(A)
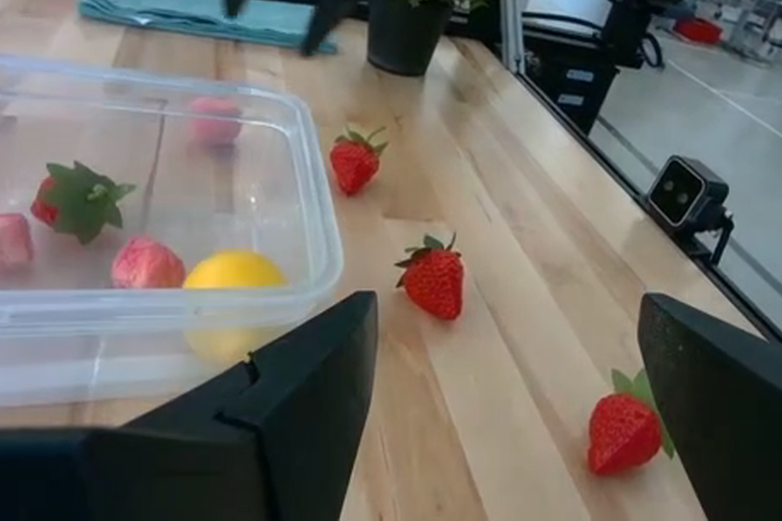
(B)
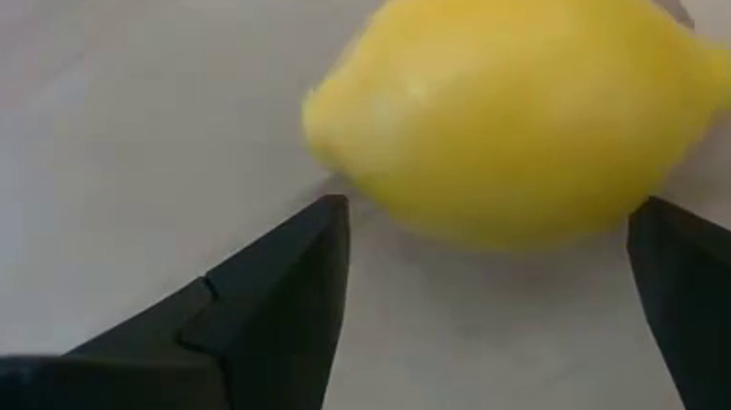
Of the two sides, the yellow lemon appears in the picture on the right.
